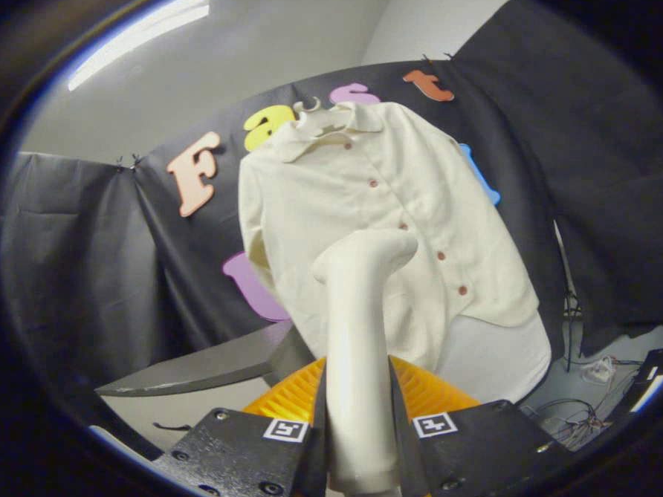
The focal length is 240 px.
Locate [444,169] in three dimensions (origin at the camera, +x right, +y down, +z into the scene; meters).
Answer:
(0.203, -0.169, 0.390)

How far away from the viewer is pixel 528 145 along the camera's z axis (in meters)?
0.659

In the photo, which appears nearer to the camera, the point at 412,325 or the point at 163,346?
the point at 412,325

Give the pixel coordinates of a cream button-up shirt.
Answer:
[392,215]

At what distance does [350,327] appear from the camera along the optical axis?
0.123 meters

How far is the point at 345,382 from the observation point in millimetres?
98

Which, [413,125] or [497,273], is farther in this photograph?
[413,125]

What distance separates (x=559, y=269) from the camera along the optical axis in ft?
2.036

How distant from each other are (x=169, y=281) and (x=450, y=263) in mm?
848

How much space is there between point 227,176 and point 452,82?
109.9cm

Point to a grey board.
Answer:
[199,368]

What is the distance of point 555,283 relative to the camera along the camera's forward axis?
2.018 ft

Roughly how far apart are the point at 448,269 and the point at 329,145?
32.8 centimetres

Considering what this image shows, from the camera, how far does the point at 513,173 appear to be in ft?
2.143

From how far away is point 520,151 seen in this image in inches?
25.96

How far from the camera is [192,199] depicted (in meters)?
0.782

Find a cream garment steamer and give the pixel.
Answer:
(359, 327)

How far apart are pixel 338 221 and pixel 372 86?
891 millimetres

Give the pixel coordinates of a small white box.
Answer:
(597, 371)

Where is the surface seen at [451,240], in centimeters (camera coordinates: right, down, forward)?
(19.6, -1.7, 36.5)

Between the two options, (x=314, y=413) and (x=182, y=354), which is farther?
(x=182, y=354)
